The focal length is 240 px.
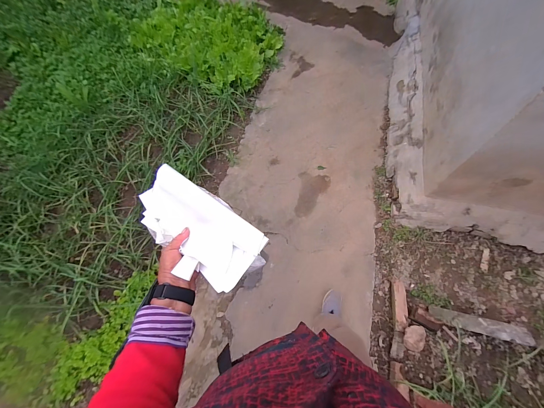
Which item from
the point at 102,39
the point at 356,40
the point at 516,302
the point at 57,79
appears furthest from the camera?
the point at 356,40

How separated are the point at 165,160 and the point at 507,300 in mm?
1886

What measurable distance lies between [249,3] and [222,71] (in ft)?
2.11

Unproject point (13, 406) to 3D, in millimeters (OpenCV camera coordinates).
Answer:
(-1167, 913, 1070)

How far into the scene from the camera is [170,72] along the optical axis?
1584 millimetres

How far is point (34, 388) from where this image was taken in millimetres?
1099

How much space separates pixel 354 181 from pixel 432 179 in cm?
39.4

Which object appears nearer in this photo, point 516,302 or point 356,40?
point 516,302

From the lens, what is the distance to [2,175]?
123.0cm

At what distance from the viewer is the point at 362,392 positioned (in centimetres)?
22.2

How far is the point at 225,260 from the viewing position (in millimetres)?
419

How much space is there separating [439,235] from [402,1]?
6.324ft

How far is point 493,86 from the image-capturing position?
34.44 inches

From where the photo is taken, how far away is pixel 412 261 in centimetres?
124.4

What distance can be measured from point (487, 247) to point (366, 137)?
89.0 centimetres

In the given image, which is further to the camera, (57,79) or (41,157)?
(57,79)

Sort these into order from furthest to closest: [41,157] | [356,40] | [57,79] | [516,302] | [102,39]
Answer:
[356,40]
[102,39]
[57,79]
[41,157]
[516,302]

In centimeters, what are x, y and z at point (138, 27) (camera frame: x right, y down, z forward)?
(-92.5, -122.0, 164.1)

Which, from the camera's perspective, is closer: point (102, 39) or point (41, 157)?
point (41, 157)

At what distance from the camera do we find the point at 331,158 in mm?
1503

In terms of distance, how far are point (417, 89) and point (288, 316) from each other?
154.2 centimetres

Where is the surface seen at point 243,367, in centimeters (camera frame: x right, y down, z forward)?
(-3.4, 19.4, 28.2)

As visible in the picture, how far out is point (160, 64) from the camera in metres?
1.56
